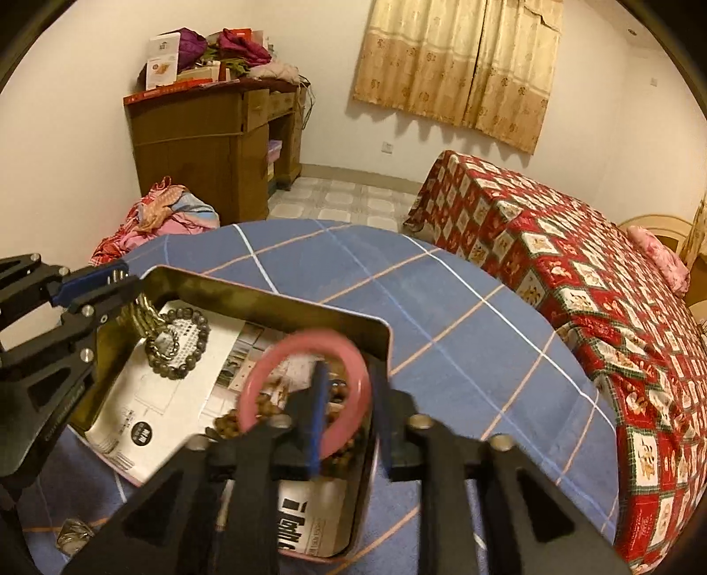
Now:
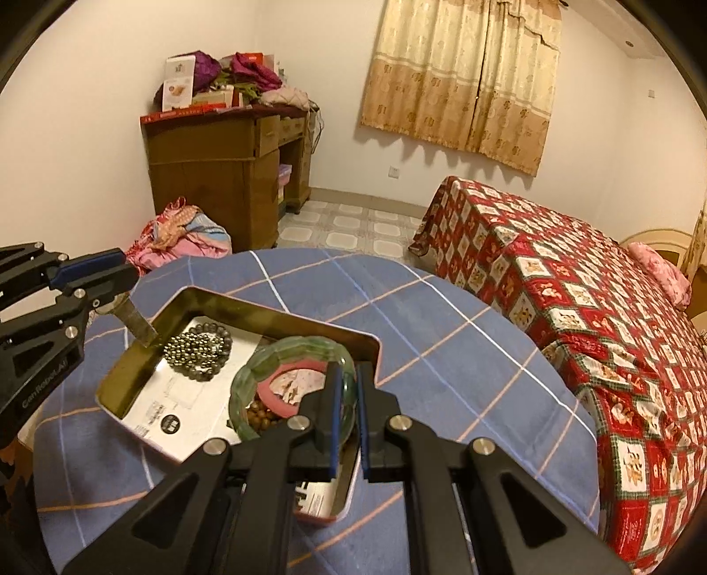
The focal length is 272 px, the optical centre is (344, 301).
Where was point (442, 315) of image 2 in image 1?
[454, 294]
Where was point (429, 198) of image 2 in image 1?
[424, 173]
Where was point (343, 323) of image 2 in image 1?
[342, 303]
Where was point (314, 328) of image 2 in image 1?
[307, 311]
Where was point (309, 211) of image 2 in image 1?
[300, 188]
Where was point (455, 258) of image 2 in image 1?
[453, 233]
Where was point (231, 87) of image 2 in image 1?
[218, 63]
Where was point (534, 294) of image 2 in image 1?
[543, 273]
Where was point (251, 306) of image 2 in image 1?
[233, 287]
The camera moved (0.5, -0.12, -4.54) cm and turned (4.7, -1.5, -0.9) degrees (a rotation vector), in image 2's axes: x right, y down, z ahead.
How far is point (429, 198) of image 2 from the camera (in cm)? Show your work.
Match in image 1: (424, 173)
Lens distortion: too large to triangulate
Estimated depth ≈ 210.8 cm
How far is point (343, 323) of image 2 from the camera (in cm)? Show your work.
Match in image 1: (342, 303)
Lens distortion: small
Corrected for the turn = (342, 303) rotated by (-4.7, 1.5, 0.9) degrees = (349, 325)
Disparity in x = 349 − 343 = 6 px, too small to triangulate
Estimated depth ≈ 29.6 cm
